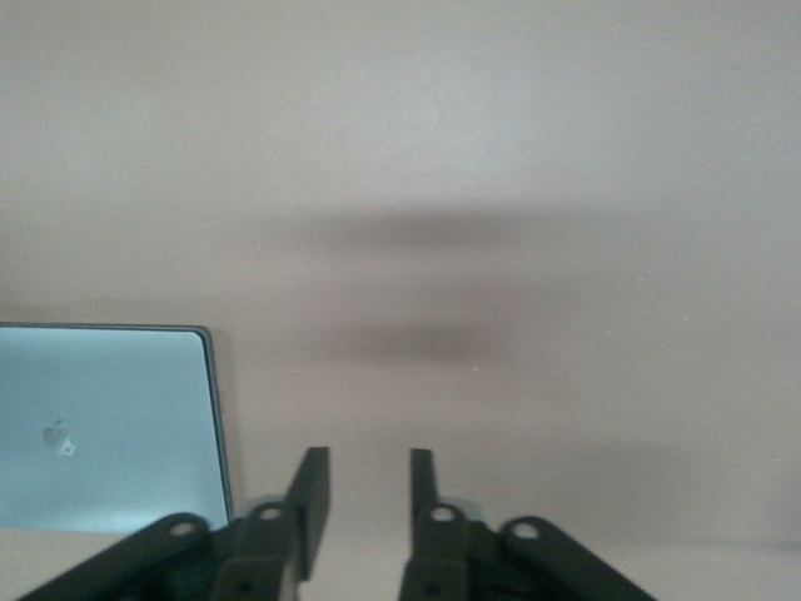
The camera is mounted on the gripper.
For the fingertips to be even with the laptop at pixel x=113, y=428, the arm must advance 11 in.
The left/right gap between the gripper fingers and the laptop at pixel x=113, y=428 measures 10 in left.
